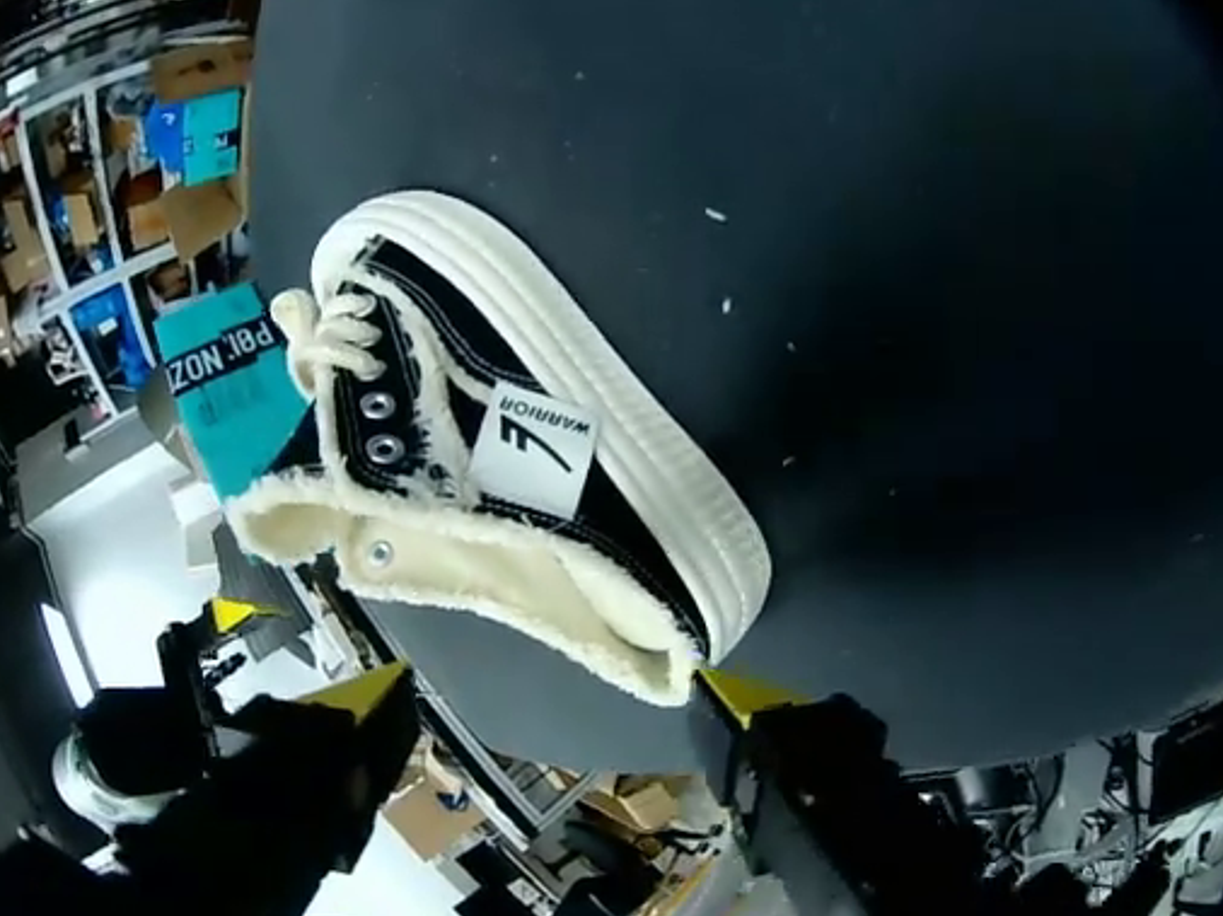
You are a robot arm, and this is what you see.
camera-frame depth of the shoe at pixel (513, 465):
0.15 m
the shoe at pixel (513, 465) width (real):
0.12 m
